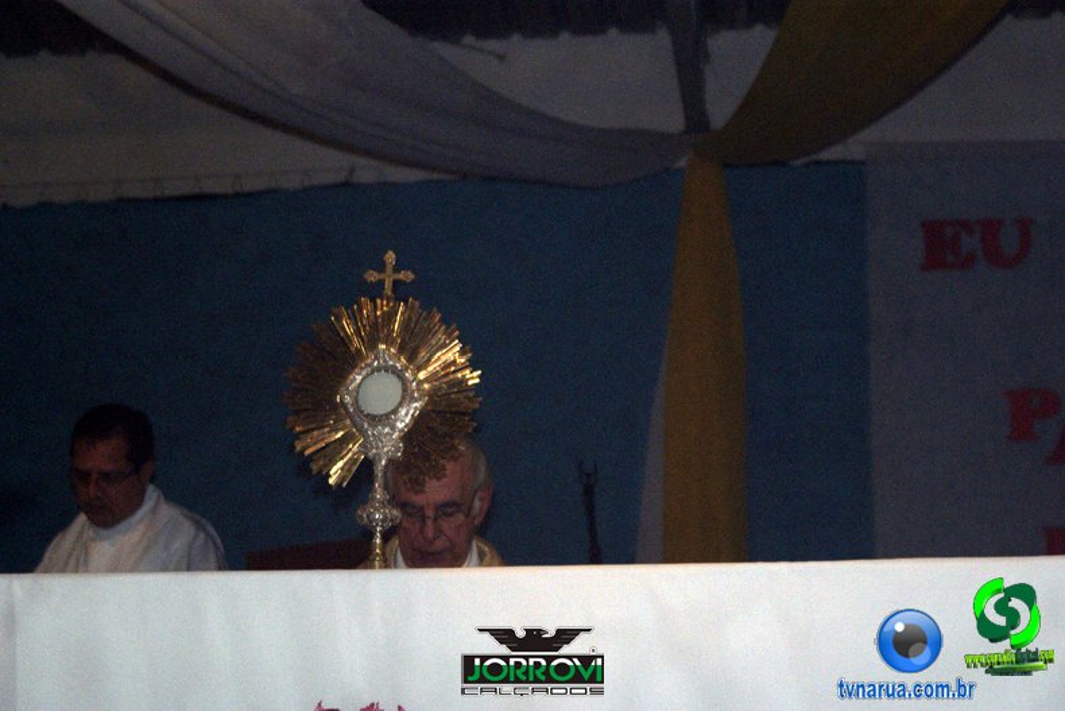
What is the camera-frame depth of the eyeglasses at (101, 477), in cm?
646.0
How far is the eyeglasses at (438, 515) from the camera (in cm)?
536.7
